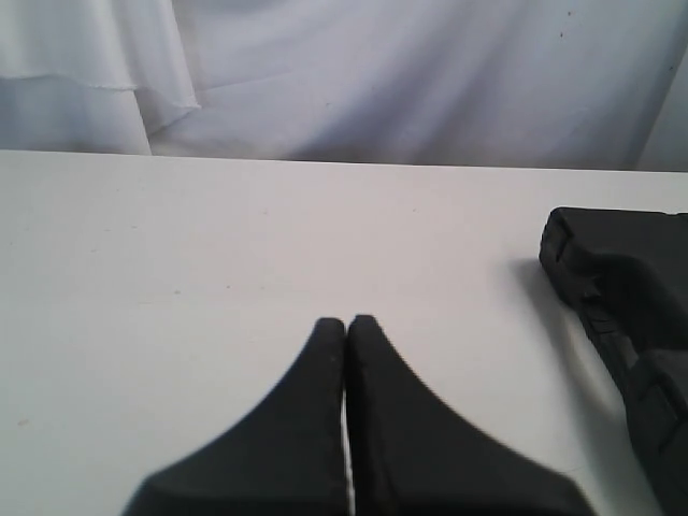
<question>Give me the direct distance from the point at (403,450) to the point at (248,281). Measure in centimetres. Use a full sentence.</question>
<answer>The point at (403,450) and the point at (248,281) are 41.1 centimetres apart.</answer>
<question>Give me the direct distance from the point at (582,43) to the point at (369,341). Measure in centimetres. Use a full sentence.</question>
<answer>The point at (582,43) and the point at (369,341) are 82.8 centimetres apart.</answer>
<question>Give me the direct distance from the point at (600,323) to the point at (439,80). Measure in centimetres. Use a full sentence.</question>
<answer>The point at (600,323) and the point at (439,80) are 52.6 centimetres apart.</answer>
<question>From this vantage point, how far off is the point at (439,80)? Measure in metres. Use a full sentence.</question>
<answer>The point at (439,80) sits 0.805 metres from the camera.</answer>
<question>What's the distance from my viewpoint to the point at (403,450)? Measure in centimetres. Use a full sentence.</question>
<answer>The point at (403,450) has a depth from the camera of 6.5 centimetres.</answer>
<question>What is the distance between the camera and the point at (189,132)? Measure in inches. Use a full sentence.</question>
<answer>The point at (189,132) lies at roughly 33.5 inches from the camera.</answer>
